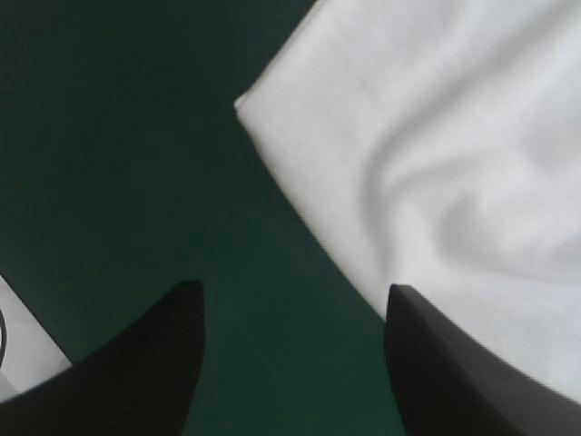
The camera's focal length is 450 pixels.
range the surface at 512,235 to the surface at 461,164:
0.03 m
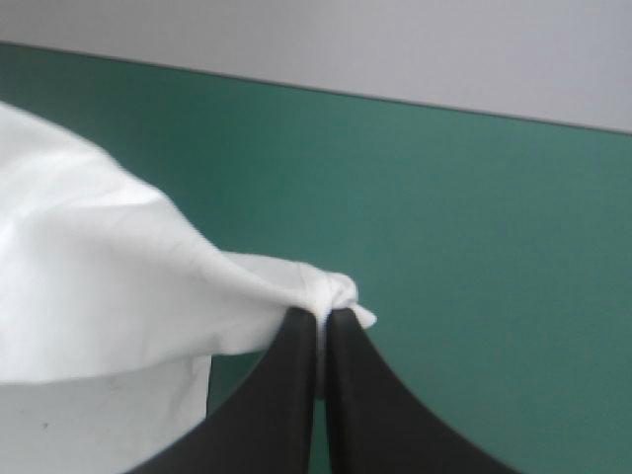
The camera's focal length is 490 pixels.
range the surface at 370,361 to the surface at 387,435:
0.02 m
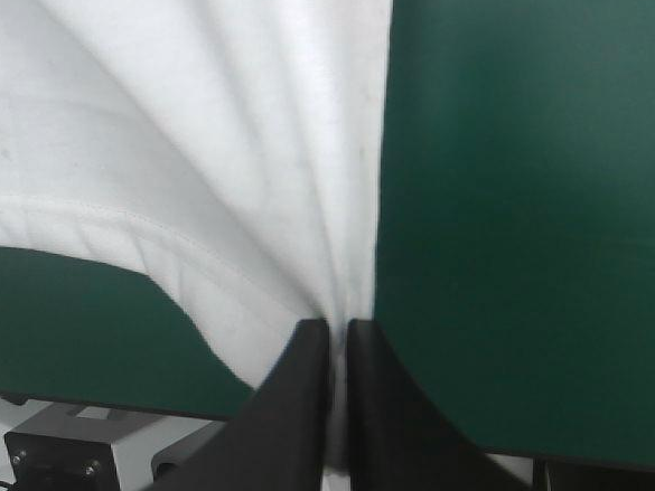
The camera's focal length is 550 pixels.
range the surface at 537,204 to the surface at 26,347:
0.19 m
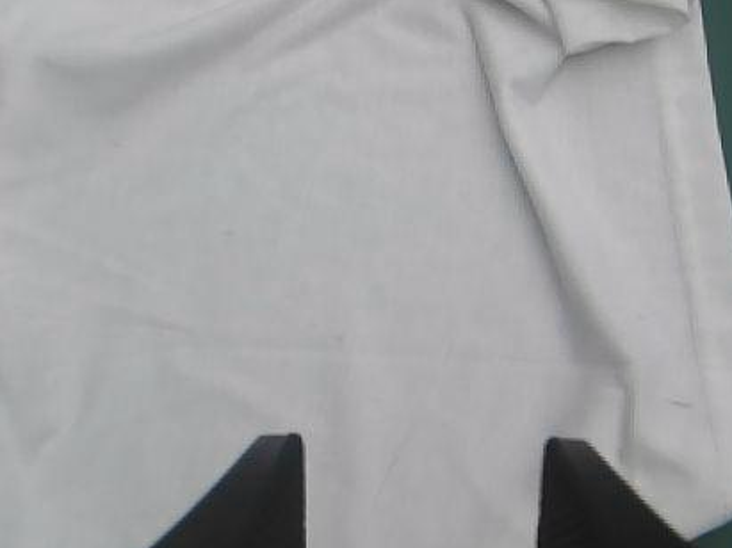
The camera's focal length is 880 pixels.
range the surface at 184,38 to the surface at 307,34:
0.06 m
